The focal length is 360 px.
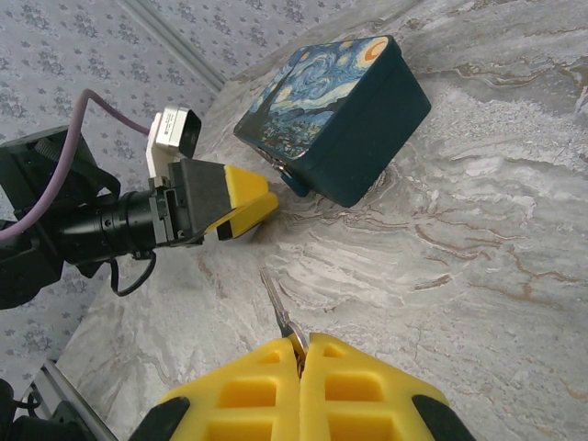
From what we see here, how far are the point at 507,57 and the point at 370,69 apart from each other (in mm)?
118

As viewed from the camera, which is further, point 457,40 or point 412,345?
point 457,40

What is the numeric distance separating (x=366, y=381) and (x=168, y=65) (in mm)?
950

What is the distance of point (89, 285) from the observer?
0.72m

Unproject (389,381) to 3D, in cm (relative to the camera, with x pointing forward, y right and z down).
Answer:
(6.8, 1.8, 3.1)

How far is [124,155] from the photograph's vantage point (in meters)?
0.78

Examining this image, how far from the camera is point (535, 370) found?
0.17m

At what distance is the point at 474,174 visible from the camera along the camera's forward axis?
25.2 cm

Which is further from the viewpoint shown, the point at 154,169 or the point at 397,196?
the point at 154,169

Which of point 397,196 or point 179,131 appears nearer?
point 397,196

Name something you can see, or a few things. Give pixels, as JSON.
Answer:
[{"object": "key", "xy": [276, 308]}]

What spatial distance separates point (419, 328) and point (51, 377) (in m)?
0.64

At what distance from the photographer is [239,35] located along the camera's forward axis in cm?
79.8

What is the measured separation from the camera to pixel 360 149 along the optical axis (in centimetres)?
29.8

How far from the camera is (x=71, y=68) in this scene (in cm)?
72.2

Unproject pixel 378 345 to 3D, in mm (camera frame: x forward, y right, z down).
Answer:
(230, 54, 80)

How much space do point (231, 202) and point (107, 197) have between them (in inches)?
5.13

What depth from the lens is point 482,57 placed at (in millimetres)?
312
